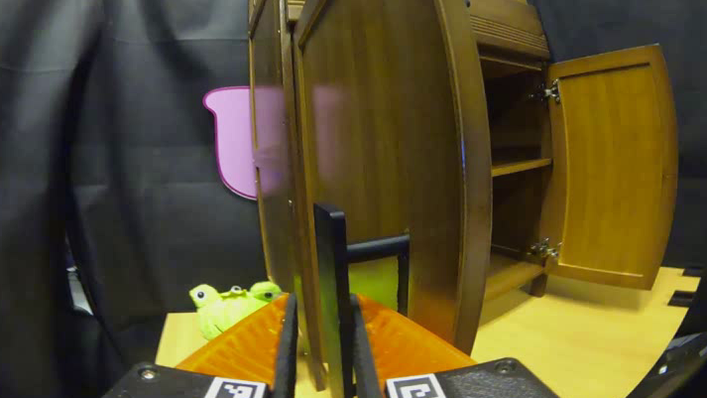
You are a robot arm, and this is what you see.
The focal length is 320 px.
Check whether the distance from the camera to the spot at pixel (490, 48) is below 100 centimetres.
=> yes
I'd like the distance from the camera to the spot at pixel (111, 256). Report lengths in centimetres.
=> 49.6 centimetres
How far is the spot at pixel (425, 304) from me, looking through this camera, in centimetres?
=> 12.1 centimetres
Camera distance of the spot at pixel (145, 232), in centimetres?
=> 55.2 centimetres
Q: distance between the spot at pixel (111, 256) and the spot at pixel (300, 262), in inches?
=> 17.6 inches
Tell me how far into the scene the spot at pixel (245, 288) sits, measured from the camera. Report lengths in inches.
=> 26.6 inches
